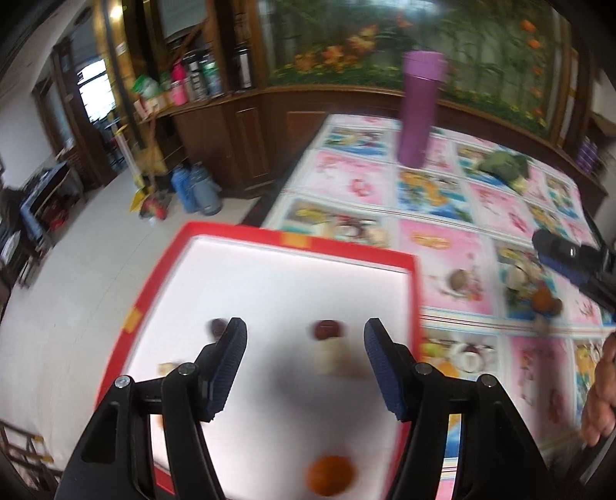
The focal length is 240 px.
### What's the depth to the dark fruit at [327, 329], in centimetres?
18.5 centimeters, roughly.

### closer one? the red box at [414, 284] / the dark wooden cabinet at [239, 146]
The red box, I think.

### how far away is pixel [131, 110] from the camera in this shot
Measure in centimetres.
It's roughly 119.1 centimeters from the lens.

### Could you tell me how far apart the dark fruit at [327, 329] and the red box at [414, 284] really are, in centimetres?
About 9.3 centimeters.

